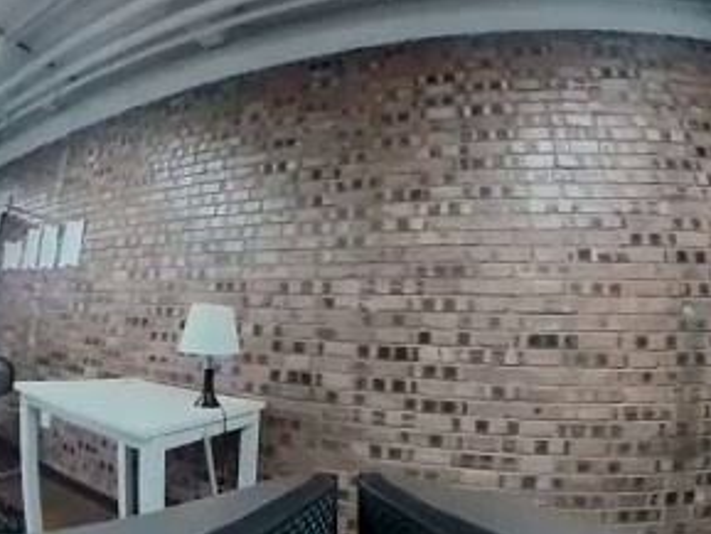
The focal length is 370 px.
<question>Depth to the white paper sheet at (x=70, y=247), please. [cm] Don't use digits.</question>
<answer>two hundred six centimetres</answer>
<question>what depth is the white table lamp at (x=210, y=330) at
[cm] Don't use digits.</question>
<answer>one hundred twenty-four centimetres</answer>
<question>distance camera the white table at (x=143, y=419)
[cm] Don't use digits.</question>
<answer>one hundred centimetres</answer>
